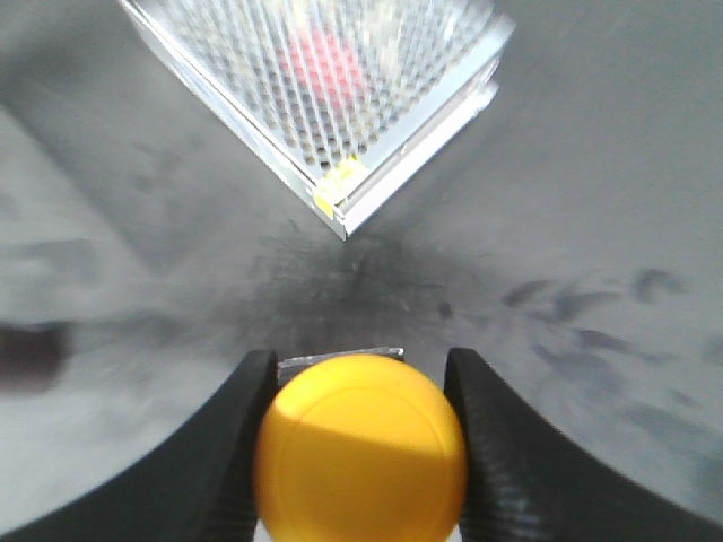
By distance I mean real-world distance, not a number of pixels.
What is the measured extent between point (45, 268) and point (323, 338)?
0.426 ft

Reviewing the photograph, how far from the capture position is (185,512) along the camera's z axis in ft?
0.209

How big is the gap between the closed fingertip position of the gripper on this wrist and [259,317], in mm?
139

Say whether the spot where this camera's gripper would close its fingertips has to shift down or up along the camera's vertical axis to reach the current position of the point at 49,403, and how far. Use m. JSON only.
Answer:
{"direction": "down", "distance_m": 0.034}

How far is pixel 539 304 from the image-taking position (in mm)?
256

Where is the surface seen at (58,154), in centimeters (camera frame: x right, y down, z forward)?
(-14.6, -4.8, 27.1)

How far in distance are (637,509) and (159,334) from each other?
0.720 ft

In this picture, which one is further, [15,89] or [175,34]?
[15,89]

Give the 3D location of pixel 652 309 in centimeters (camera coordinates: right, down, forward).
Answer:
(13.2, 2.6, 25.6)

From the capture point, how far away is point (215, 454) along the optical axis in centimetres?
7.8

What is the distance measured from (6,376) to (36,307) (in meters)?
0.031

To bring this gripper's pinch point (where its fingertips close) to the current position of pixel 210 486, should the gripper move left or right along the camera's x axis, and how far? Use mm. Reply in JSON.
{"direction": "left", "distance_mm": 19}

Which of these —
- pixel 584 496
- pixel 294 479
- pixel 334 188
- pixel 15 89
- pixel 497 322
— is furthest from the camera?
pixel 15 89

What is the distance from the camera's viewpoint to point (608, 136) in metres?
0.280

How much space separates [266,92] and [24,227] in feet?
0.427

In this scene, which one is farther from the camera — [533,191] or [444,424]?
[533,191]

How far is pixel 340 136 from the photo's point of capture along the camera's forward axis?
0.772ft

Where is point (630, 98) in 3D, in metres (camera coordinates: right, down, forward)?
(0.137, -0.079, 0.286)

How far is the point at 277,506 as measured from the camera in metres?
0.090

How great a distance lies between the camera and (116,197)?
0.872 feet

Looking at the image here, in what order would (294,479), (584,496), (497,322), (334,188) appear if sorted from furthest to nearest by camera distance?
(497,322)
(334,188)
(294,479)
(584,496)

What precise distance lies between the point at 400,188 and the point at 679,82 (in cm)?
15.6

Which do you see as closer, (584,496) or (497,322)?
(584,496)

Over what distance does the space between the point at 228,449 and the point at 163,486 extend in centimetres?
1.1

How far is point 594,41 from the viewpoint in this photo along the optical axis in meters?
0.295

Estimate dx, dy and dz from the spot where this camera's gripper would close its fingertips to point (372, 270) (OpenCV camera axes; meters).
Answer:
(0.005, -0.022, 0.138)

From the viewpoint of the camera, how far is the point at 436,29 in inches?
9.81
